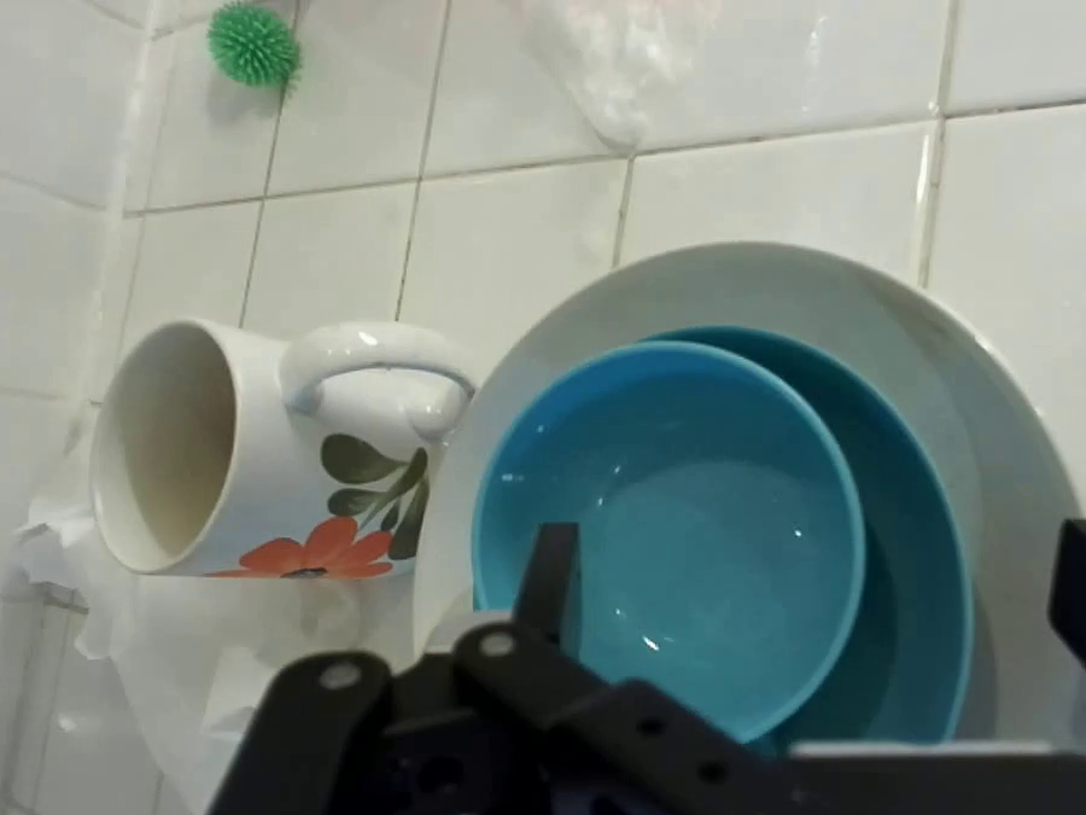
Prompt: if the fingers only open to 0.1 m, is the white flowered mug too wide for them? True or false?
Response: False.

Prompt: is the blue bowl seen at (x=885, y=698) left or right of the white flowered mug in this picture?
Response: Right.

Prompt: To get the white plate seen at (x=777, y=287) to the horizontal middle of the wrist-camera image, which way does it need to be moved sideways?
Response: Left.

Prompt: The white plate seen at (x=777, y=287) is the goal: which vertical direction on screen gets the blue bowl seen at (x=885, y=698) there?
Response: Up.

